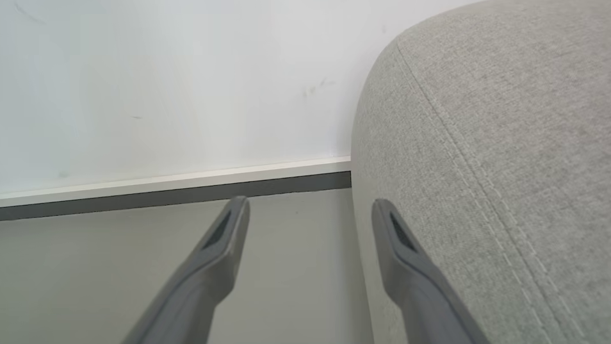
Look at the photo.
> For the log: distance between the skirting board at (130, 188) and the seat at (546, 156)?
Options: 64 cm | 42 cm | 19 cm | 28 cm
64 cm
> Estimate depth: the skirting board at (130, 188).
Options: 59 cm | 18 cm | 39 cm | 26 cm
59 cm
> From where this photo was taken, how far away is the seat at (546, 156)?
Options: 12 cm | 6 cm
12 cm
> Please compute the straight-line distance between the point at (212, 257) and the point at (575, 134).
Options: 27 cm | 95 cm | 14 cm | 50 cm
14 cm
> At what distance from the camera does the point at (439, 286) appear?
Options: 10 cm | 7 cm | 5 cm
7 cm
> which is nearer, the point at (297, 168) or the point at (212, 257)
Options: the point at (297, 168) | the point at (212, 257)
the point at (212, 257)
